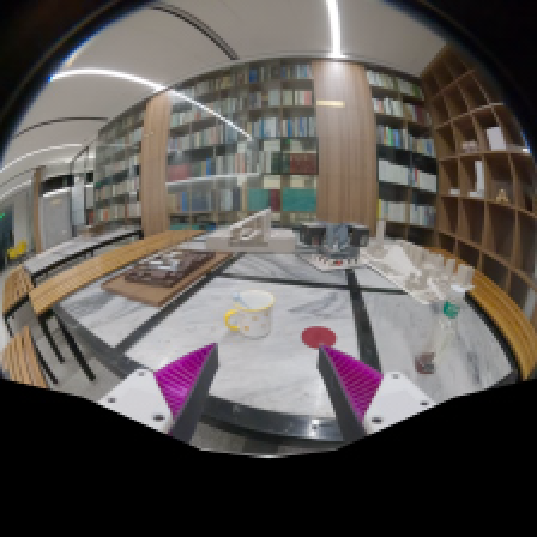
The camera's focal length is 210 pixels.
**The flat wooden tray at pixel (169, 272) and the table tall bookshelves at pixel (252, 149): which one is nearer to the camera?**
That's the flat wooden tray.

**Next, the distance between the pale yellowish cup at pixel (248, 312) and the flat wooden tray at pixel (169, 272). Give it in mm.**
Roughly 470 mm in a straight line.

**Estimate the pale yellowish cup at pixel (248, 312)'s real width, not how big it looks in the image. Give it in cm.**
Around 9.6 cm across.

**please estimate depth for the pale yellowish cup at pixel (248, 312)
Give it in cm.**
Around 47.3 cm.

